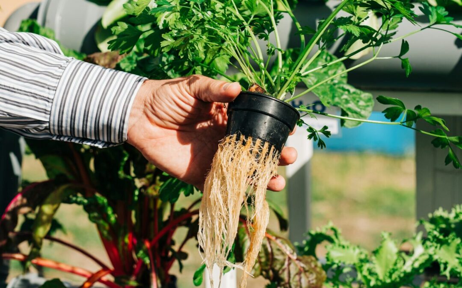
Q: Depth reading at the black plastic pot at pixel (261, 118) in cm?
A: 72.4
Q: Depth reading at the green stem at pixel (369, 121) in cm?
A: 77.3
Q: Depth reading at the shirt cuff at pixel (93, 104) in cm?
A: 80.6
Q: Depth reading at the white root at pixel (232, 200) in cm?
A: 73.9
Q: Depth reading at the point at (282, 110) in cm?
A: 72.7
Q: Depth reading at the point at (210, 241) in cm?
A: 75.8
